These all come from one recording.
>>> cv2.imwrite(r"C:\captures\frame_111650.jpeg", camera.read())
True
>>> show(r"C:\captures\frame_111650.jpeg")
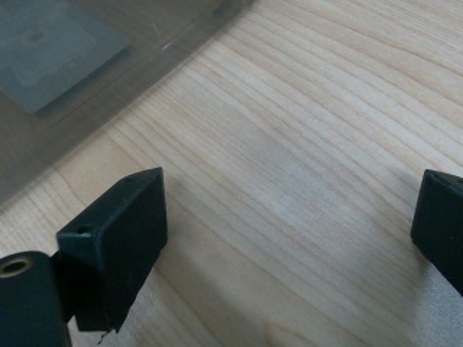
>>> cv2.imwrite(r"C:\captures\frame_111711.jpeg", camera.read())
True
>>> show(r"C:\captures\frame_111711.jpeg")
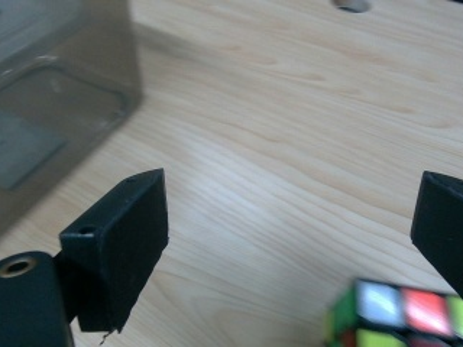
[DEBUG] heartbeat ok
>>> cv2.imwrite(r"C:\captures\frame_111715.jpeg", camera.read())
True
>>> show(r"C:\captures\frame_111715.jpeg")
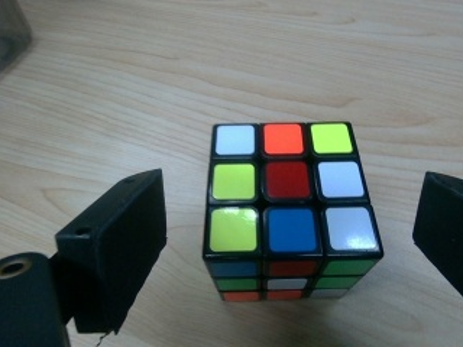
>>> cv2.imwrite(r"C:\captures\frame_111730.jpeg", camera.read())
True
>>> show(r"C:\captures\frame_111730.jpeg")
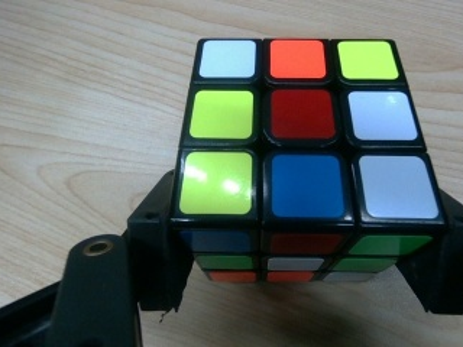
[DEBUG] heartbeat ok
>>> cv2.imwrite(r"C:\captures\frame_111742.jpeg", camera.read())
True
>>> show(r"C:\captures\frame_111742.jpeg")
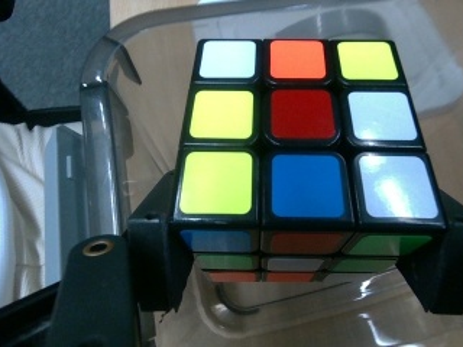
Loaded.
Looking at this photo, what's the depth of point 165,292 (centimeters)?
Approximately 7.2 centimetres

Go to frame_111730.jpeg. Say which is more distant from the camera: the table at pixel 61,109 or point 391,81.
The table at pixel 61,109

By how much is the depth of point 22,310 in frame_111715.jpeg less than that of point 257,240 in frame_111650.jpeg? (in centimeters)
4.9 centimetres

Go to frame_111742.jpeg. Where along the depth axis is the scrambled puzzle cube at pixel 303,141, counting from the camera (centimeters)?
Approximately 7.3 centimetres

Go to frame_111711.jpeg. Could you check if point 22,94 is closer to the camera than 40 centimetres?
Yes

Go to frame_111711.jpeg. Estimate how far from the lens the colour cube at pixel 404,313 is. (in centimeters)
Approximately 11.5 centimetres

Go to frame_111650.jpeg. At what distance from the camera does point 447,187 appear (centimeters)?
Approximately 7.2 centimetres

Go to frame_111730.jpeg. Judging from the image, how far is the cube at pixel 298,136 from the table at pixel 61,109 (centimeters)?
Approximately 13.4 centimetres

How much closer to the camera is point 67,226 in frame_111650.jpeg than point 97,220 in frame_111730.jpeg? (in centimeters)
6.3 centimetres

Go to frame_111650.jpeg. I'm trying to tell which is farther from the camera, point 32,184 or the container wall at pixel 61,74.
The container wall at pixel 61,74

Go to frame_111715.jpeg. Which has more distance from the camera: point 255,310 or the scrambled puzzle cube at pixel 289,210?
Point 255,310

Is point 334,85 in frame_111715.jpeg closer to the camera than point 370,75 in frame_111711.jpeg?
Yes

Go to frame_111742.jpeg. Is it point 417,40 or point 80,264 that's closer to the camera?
Point 80,264

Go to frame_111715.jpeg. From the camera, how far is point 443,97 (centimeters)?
Approximately 20.2 centimetres

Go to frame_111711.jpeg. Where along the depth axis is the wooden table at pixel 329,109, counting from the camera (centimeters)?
Approximately 26.6 centimetres

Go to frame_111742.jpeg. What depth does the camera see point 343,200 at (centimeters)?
Approximately 6.6 centimetres

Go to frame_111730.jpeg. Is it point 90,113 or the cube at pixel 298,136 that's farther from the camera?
Point 90,113

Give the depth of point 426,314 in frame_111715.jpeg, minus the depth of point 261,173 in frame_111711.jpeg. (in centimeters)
-9.5 centimetres

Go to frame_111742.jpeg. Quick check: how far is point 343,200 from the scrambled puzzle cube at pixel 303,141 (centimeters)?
Approximately 1.7 centimetres

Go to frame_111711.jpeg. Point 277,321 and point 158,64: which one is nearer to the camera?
Point 277,321

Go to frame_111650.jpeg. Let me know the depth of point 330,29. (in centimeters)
Approximately 14.3 centimetres

